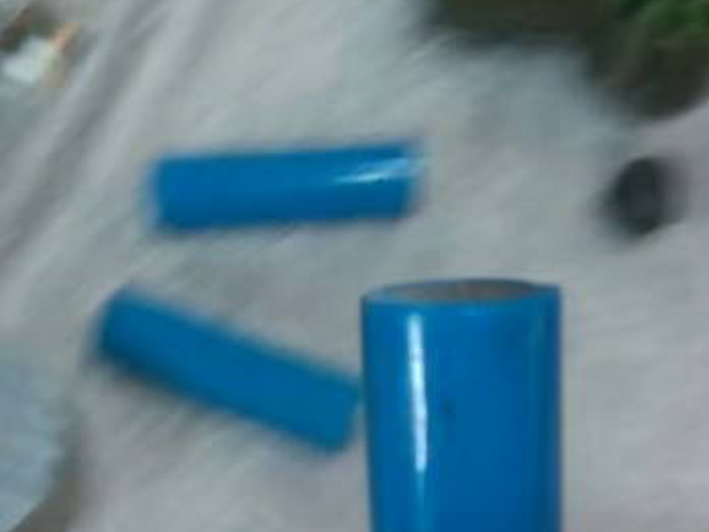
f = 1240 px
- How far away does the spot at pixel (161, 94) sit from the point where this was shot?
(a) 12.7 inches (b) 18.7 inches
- a
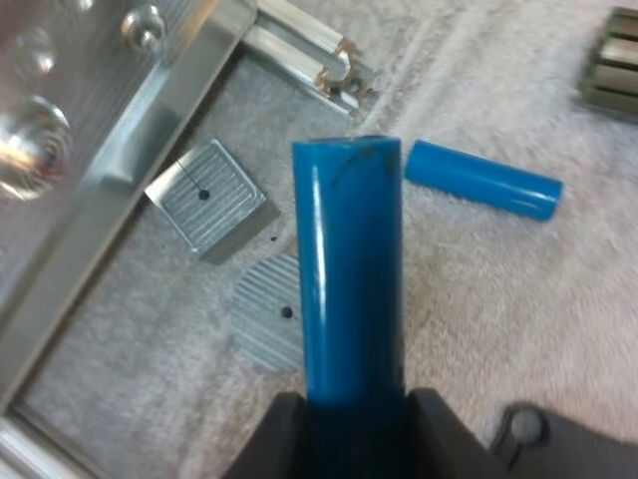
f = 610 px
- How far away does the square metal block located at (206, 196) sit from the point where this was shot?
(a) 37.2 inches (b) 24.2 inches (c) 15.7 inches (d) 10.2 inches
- d
